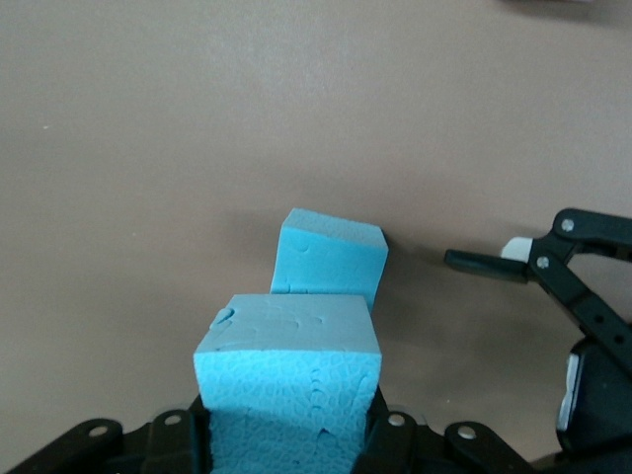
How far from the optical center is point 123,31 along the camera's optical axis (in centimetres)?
23.4

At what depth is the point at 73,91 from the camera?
24.4 cm

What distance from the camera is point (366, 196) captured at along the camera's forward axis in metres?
0.251

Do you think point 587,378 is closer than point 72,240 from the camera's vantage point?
Yes

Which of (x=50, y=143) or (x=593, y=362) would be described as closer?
(x=593, y=362)

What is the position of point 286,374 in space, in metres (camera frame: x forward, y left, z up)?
(0.121, 0.010, -0.042)

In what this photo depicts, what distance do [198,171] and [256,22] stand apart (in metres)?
0.098

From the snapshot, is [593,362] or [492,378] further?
[492,378]

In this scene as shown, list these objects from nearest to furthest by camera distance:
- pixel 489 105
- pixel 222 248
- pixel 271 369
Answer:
pixel 271 369
pixel 489 105
pixel 222 248

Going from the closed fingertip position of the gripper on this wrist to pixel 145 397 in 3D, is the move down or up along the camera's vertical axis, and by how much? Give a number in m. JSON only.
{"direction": "down", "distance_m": 0.060}

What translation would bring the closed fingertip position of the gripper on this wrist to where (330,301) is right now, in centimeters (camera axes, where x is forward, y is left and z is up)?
(0.3, -1.5, 3.6)

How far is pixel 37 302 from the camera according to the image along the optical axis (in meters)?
0.283

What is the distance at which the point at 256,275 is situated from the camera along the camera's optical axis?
269 millimetres

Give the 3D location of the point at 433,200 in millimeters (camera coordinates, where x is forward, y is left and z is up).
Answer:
(250, -74, 26)

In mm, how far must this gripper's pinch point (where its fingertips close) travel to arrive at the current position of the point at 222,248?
129

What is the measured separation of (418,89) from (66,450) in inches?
9.33

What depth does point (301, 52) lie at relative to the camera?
0.232 metres

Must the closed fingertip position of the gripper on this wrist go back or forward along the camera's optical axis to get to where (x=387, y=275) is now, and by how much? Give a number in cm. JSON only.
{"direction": "forward", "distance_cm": 9.9}

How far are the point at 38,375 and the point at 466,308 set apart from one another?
331 millimetres

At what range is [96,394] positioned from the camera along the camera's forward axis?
11.80 inches

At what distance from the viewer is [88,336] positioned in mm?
287

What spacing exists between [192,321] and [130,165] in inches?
4.61

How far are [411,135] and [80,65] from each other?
0.214 meters

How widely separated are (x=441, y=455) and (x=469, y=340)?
0.183 metres

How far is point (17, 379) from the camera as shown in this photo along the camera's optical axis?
0.985ft

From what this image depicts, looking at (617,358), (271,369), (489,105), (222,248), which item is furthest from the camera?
(222,248)

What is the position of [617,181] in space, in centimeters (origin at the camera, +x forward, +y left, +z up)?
(24.1, -19.0, 3.8)
